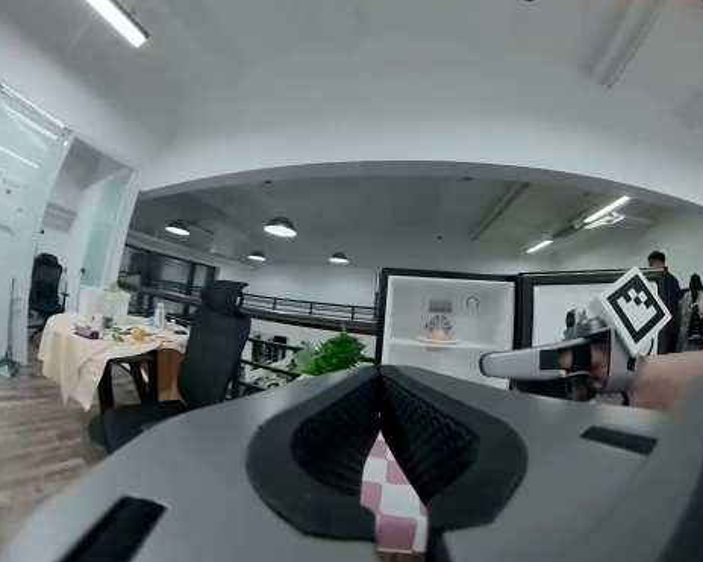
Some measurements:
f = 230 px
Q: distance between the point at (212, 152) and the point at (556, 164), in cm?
~323.1 centimeters

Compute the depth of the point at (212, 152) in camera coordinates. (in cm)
~206.8 centimeters

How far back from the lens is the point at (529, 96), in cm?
~127.9 centimeters

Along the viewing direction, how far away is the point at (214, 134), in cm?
~211.3 centimeters

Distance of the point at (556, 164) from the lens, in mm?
~1195 millimeters

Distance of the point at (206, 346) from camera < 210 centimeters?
Yep

